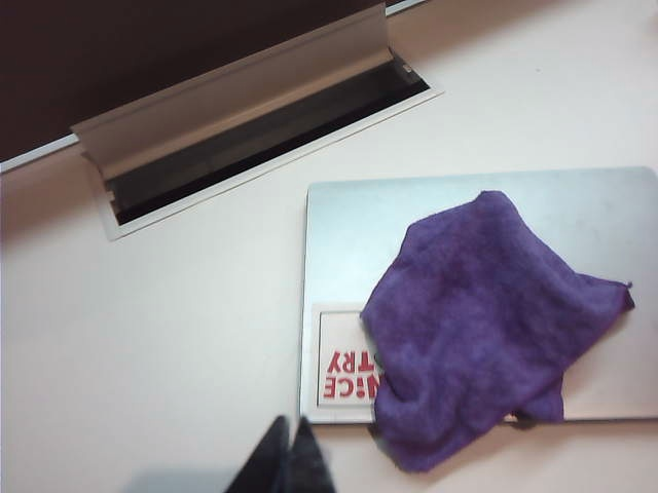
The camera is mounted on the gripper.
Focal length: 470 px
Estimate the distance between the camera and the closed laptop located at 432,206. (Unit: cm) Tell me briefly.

The closed laptop located at 432,206 sits about 43.0 cm away.

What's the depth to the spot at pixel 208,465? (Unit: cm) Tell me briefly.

The spot at pixel 208,465 sits about 35.1 cm away.

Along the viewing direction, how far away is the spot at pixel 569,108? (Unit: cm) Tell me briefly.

50.8 cm, roughly.

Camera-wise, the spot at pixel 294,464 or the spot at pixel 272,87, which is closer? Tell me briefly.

the spot at pixel 294,464

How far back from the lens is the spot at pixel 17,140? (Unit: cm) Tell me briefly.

Depth: 48.7 cm.

